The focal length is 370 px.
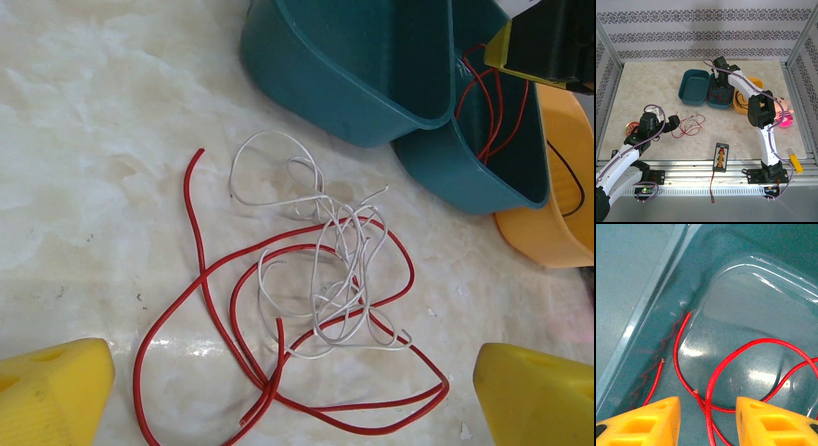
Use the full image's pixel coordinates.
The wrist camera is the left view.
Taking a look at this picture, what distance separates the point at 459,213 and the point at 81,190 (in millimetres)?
333

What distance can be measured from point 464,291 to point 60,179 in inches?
13.01

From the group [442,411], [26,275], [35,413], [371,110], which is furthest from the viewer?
[442,411]

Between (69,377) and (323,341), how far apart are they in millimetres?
177

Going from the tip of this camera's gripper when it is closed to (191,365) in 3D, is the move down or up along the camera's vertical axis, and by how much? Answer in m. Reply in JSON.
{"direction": "down", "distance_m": 0.036}

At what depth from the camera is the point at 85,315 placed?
165mm

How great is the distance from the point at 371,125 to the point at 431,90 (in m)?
0.078

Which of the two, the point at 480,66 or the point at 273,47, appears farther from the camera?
the point at 480,66

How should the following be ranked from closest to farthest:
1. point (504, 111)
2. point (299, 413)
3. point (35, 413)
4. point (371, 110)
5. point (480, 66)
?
point (35, 413), point (299, 413), point (371, 110), point (504, 111), point (480, 66)

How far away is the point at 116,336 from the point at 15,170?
0.088 metres

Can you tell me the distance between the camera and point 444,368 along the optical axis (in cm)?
29.7

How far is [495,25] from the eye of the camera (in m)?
0.413

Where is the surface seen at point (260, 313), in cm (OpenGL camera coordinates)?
(-1.8, -5.2, -21.6)

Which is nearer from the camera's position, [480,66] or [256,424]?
[256,424]

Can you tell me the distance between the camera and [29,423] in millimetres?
67

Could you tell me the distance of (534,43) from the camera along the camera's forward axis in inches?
10.43

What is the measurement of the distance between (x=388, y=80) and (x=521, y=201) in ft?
0.520

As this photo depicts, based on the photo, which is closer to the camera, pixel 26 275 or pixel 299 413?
pixel 26 275

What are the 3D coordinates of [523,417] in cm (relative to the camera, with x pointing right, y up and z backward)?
(4.9, -4.0, -7.7)

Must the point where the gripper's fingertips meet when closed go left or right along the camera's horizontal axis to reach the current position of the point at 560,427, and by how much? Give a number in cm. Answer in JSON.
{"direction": "right", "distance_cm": 4.9}

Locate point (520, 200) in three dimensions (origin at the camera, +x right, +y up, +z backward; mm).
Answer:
(197, 22, -310)

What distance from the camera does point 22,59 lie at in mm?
178

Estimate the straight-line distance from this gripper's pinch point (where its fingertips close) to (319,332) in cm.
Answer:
13.8

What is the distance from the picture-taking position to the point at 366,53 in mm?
339

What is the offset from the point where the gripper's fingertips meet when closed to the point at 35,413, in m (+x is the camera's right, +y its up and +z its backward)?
(-0.049, -0.001, 0.025)

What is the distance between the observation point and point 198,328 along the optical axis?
0.193 m

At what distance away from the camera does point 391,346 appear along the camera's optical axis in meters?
0.264
